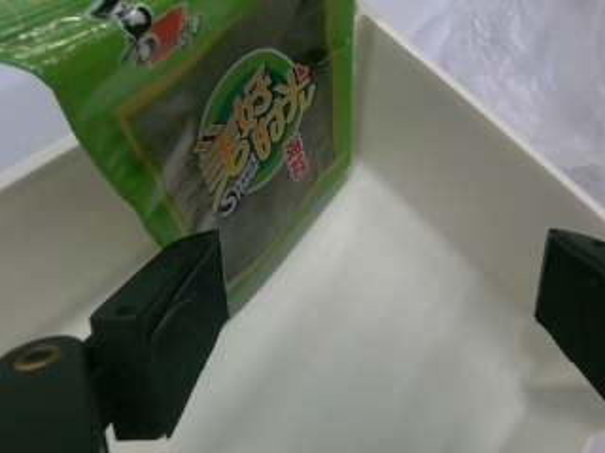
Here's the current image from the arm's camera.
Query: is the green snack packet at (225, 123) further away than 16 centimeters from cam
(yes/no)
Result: no
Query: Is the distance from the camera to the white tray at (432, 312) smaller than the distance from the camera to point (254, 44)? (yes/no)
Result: no
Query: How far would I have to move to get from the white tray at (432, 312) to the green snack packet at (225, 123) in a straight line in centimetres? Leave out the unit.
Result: 13.5
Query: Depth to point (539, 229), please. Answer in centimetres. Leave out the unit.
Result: 16.0
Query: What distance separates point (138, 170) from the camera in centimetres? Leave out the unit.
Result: 10.2
